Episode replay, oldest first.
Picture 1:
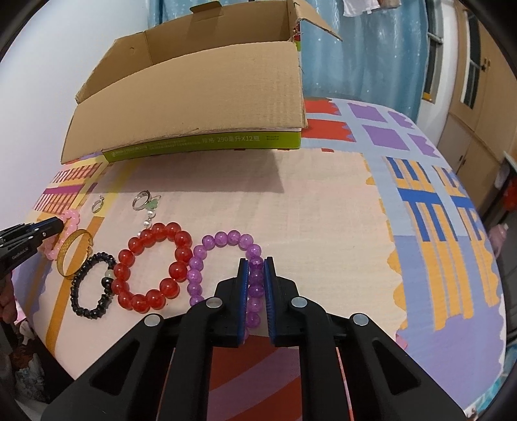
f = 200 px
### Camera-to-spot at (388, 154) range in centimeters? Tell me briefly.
19.8 cm.

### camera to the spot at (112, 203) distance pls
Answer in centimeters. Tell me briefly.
Roughly 19.2 cm from the viewpoint.

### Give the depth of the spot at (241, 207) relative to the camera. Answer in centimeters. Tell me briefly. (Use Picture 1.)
Roughly 16.6 cm from the viewpoint.

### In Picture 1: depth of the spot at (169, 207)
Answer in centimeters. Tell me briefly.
About 17.6 cm from the camera.

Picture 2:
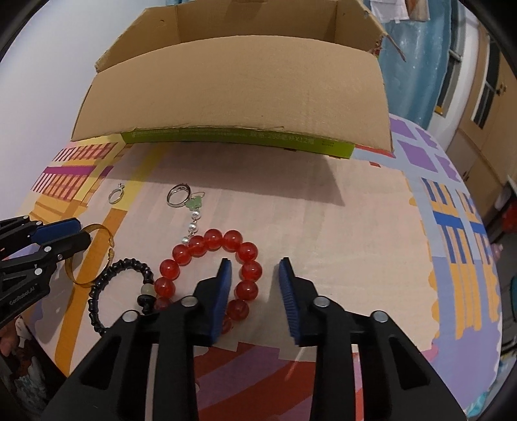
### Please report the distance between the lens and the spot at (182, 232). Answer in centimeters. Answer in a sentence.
It's roughly 14.7 cm from the lens.

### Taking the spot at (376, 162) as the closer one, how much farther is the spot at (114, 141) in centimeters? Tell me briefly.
About 4.8 cm.

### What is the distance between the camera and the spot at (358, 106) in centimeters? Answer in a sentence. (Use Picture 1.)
That's 29.8 cm.

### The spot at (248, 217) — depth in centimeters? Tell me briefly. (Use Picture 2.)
About 15.4 cm from the camera.

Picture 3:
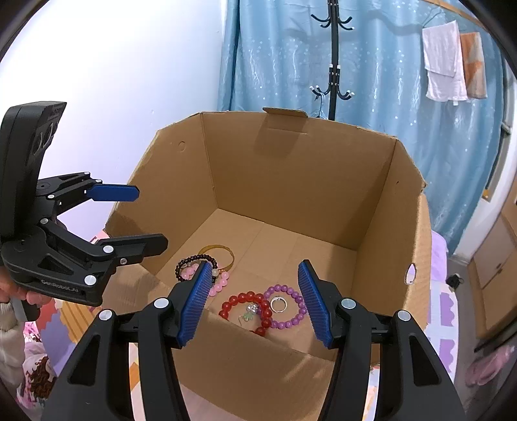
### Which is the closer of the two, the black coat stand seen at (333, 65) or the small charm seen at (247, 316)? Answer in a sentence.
It's the small charm.

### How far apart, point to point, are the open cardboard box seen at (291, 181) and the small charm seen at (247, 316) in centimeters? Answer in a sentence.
It's about 21.0 cm.

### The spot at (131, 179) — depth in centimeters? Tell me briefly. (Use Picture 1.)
Looks like 21.6 cm.

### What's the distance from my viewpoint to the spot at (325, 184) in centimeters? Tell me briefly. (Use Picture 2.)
Around 17.3 cm.

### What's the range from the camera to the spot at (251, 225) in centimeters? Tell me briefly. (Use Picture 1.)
Roughly 15.4 cm.

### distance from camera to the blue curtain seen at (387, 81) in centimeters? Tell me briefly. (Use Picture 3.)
66.3 cm or so.

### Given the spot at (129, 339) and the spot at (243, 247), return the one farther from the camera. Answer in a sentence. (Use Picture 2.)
That would be the spot at (243, 247).

